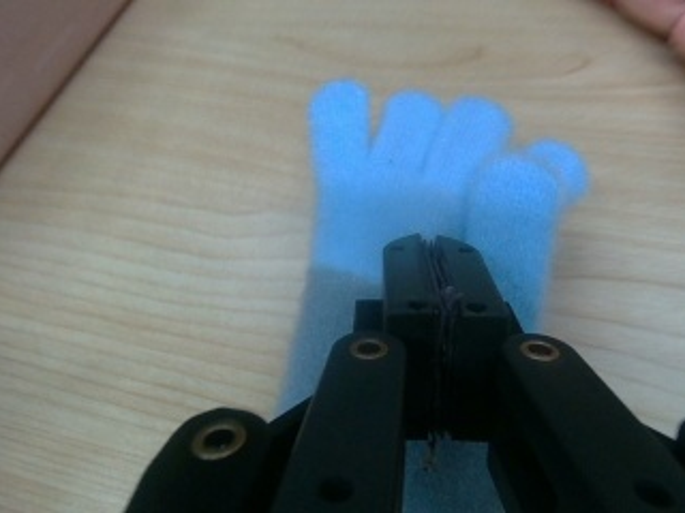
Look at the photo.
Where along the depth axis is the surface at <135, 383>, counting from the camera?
roughly 15.2 centimetres
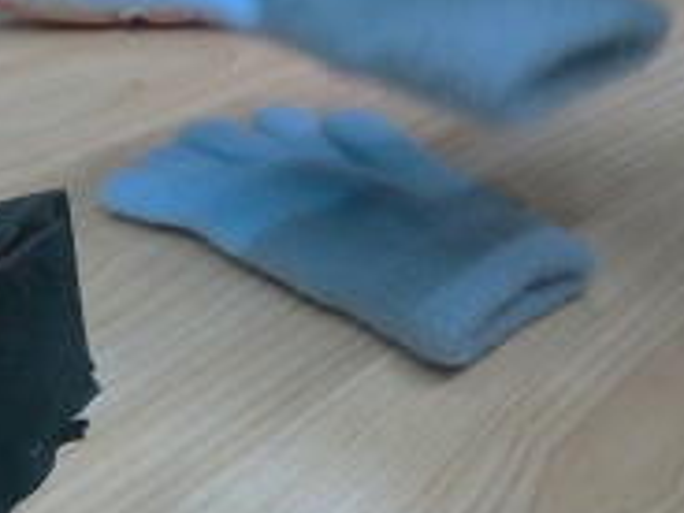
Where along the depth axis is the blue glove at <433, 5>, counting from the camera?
roughly 16.1 centimetres
